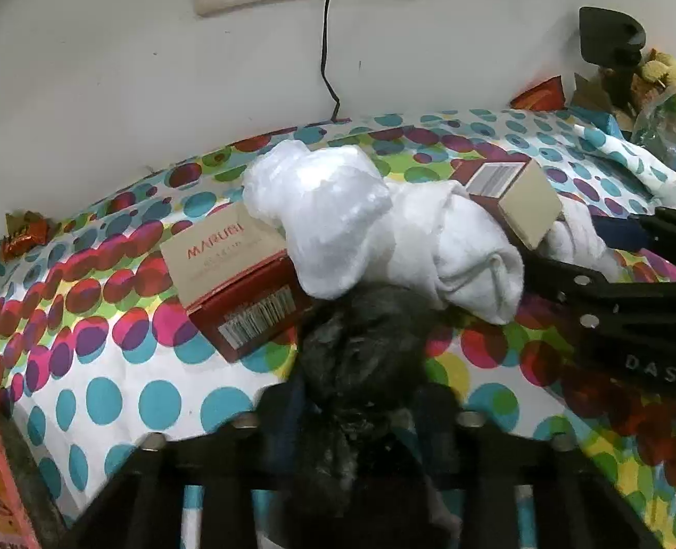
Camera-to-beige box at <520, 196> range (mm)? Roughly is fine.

108 millimeters

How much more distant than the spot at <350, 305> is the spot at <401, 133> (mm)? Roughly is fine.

125 millimeters

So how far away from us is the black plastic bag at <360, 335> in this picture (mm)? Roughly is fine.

105 millimeters

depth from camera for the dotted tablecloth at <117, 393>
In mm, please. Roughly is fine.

119 millimeters

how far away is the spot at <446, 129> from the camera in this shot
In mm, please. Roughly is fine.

241 millimeters

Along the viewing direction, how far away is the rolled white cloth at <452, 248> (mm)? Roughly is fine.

106 millimeters

